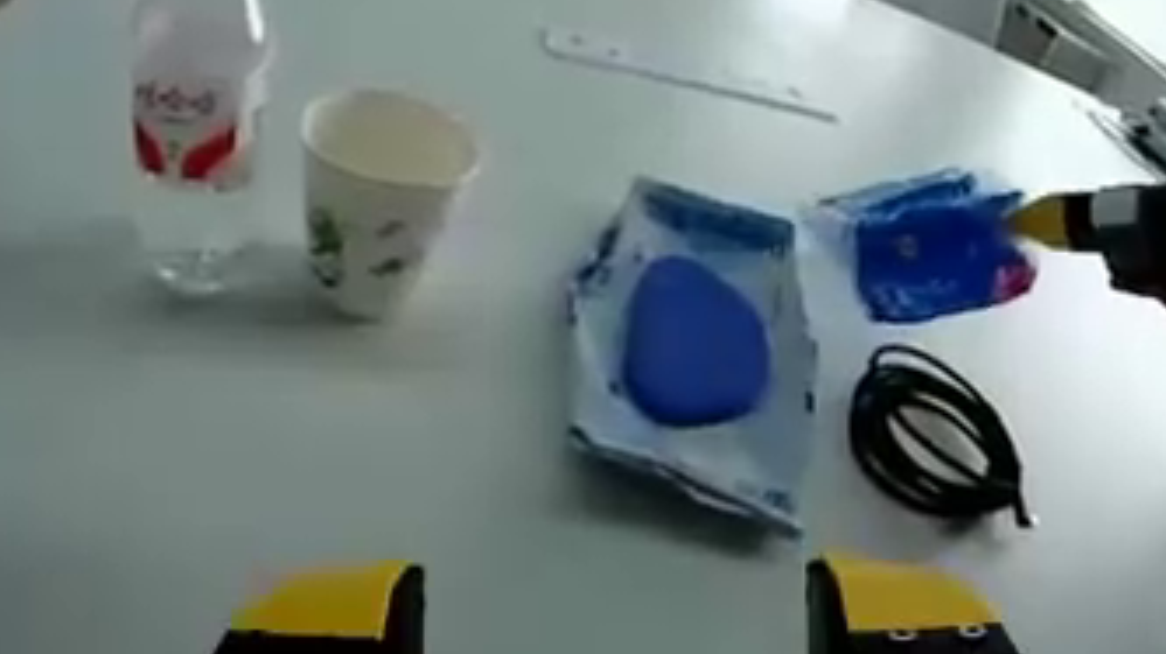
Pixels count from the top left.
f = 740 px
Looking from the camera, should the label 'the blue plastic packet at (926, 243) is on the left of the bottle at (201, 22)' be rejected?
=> yes
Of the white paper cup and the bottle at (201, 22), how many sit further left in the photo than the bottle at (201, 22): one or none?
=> none
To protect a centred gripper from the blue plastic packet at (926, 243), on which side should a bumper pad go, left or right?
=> right
